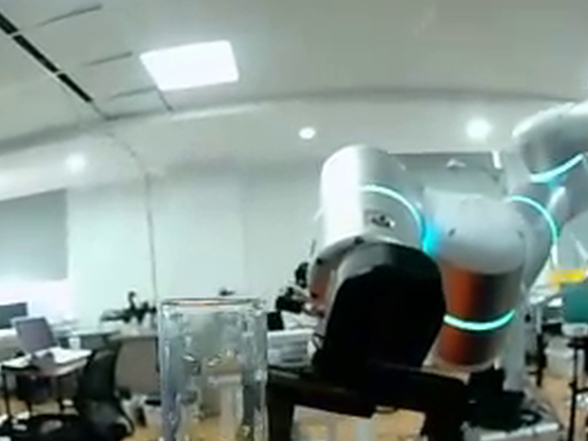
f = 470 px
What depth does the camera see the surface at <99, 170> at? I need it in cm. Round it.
486 cm
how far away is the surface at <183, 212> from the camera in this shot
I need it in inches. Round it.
206 in
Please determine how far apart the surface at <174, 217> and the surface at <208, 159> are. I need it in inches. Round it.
30 in
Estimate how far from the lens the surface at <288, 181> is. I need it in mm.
5355 mm
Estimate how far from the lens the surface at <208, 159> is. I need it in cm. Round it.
508 cm
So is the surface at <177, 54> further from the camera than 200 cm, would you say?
yes
